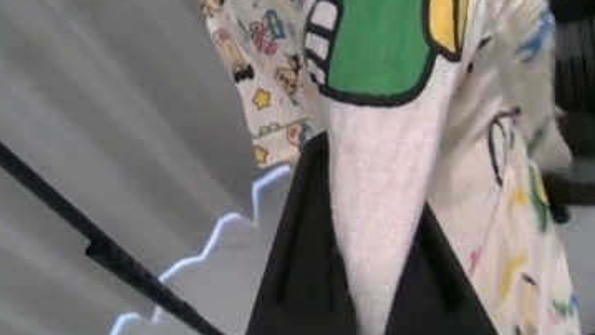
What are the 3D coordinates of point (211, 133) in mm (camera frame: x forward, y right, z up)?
(1533, -243, 96)

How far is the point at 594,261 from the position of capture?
3.860 ft

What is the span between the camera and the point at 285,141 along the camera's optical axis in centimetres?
63.7

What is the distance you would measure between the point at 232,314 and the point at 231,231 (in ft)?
0.929

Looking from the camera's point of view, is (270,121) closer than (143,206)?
Yes

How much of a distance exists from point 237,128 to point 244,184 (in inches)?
8.16

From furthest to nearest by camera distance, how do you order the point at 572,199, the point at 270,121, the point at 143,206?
the point at 143,206, the point at 572,199, the point at 270,121

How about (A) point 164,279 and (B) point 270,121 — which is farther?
(A) point 164,279

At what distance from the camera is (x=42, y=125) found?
124.3 centimetres

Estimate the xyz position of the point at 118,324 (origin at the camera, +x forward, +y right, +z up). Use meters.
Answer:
(1.609, -0.535, -0.472)

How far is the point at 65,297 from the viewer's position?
57.70 inches

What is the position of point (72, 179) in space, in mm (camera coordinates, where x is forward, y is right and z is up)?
(1341, -563, -32)

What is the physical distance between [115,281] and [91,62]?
62.7cm

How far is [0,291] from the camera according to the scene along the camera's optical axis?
1.321m

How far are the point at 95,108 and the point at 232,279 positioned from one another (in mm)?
622

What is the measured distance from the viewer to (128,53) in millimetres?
1295

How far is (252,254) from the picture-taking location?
1599mm

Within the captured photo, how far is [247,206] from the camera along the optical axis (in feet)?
5.606

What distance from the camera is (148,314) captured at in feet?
5.239

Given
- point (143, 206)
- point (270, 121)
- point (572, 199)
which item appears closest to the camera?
point (270, 121)

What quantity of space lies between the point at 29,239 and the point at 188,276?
1.589 ft
